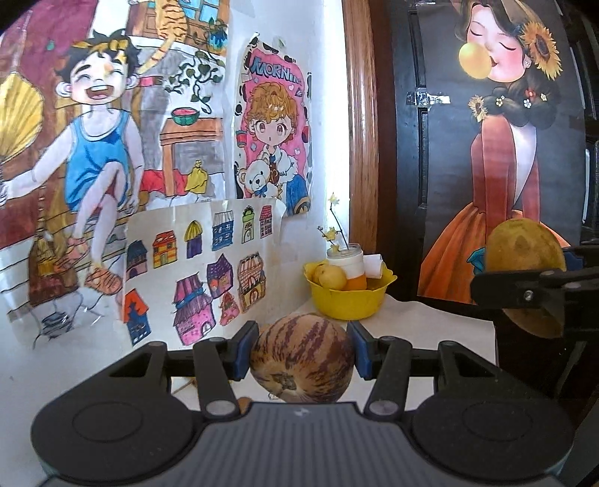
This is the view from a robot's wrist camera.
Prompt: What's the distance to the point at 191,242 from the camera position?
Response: around 38.9 cm

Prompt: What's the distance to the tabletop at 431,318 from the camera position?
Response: around 61.1 cm

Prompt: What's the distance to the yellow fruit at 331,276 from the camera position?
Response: around 56.4 cm

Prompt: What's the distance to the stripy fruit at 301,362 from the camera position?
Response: around 11.0 cm

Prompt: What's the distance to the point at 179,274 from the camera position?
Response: around 38.2 cm

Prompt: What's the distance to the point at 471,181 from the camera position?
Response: around 72.4 cm

